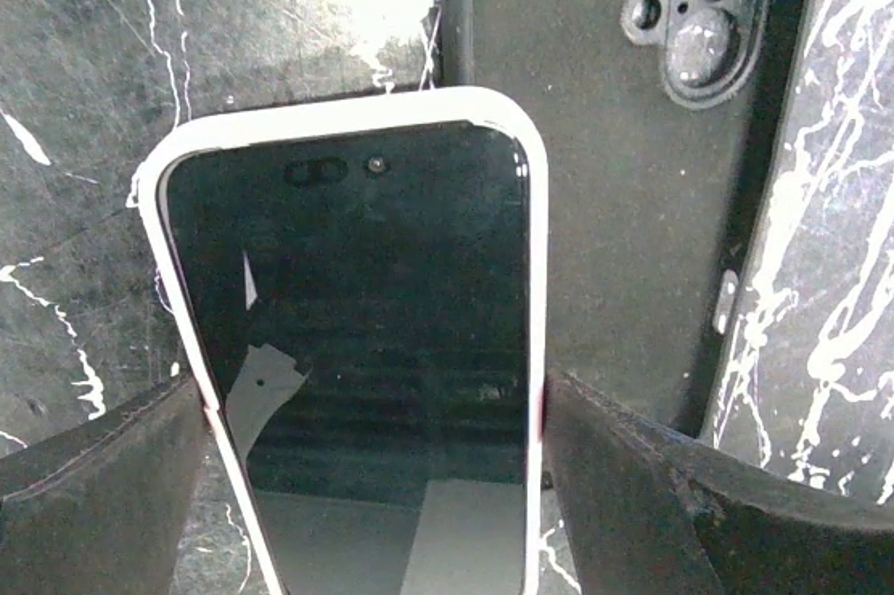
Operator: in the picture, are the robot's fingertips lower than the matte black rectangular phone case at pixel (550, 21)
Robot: yes
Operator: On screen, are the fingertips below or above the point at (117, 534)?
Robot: above
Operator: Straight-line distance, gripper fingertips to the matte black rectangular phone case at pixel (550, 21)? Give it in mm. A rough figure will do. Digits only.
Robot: 87
